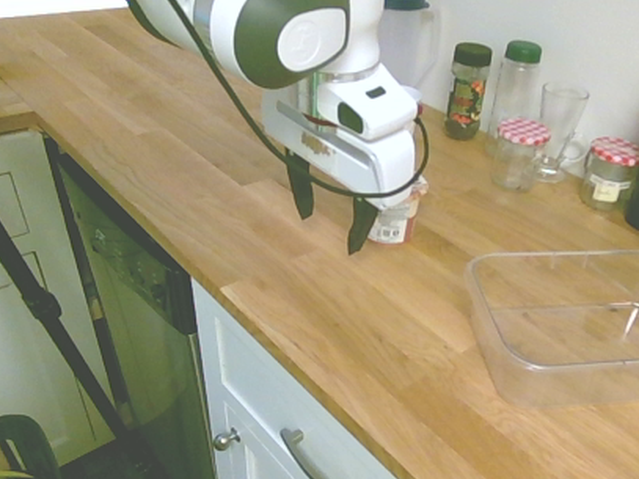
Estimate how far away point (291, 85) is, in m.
0.483
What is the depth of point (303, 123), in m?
0.632
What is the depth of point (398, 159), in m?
0.571
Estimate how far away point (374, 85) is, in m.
0.561
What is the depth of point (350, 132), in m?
0.567
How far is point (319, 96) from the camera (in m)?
0.554
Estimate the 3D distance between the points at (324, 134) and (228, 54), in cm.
17.1
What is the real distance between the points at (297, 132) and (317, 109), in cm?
8.4
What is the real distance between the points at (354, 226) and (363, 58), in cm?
18.5
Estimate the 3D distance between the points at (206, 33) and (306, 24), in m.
0.076
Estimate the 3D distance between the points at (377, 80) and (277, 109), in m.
0.137
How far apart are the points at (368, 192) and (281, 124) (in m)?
0.133
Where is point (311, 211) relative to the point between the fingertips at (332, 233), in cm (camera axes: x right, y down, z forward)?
-2.6, -2.8, 1.5
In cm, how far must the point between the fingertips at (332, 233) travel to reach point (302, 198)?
5.3
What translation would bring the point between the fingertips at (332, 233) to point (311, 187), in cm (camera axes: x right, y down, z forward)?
-2.3, -5.2, -0.9
